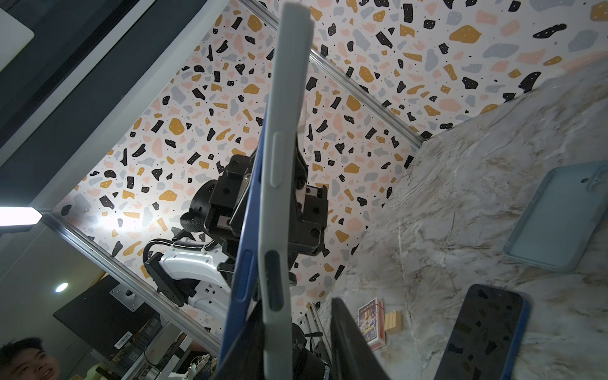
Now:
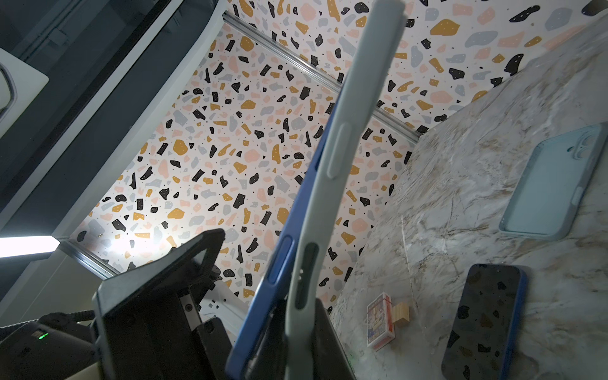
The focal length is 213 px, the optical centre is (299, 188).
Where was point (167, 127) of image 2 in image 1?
[164, 104]
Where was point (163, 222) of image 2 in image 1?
[154, 203]
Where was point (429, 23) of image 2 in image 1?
[450, 27]
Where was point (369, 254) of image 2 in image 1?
[362, 255]
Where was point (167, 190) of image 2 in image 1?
[160, 170]
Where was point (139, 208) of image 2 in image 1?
[129, 186]
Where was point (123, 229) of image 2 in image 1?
[112, 207]
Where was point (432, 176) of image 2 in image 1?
[433, 186]
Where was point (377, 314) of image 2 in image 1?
[369, 319]
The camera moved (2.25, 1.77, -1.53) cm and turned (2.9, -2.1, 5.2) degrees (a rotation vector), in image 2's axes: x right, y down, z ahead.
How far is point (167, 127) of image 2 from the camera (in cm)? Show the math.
Same point in image 1: (164, 104)
Lens distortion: small
Corrected for the turn = (164, 104) rotated by (-2.9, 2.1, -5.2) degrees = (171, 130)
Parallax in x = 171 - 167 = 4 px, too small to triangulate
Depth by eye: about 87.3 cm
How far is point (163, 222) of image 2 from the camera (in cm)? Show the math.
Same point in image 1: (154, 203)
Lens distortion: small
Corrected for the turn = (154, 203) rotated by (-2.9, 2.1, -5.2) degrees = (167, 226)
Parallax in x = 167 - 163 = 4 px, too small to triangulate
Depth by eye: about 80.7 cm
